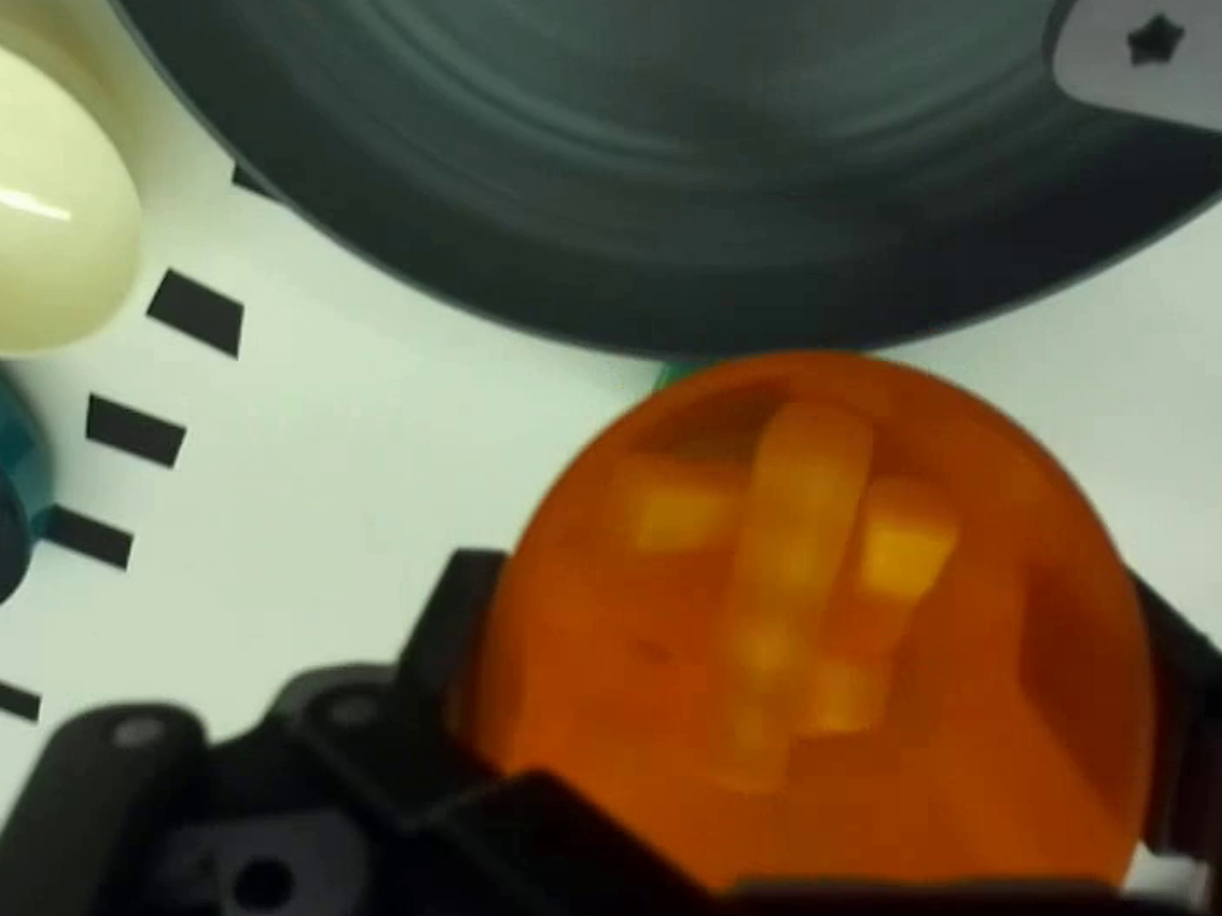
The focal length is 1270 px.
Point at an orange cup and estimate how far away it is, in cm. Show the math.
Position in the image: (944, 775)
Opposite edges: (486, 623), (1146, 620)
Apparent span = √((1146 − 486)² + (623 − 620)²) = 660 px
Physical span ≈ 7.4 cm
Depth = focal length × physical span ÷ apparent span = 1270 × 7.4 ÷ 660 = 14.2 cm
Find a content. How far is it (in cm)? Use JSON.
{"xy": [797, 500], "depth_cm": 14.1}
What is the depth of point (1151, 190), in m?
0.256
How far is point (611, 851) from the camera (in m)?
0.091
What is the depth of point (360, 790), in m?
0.106
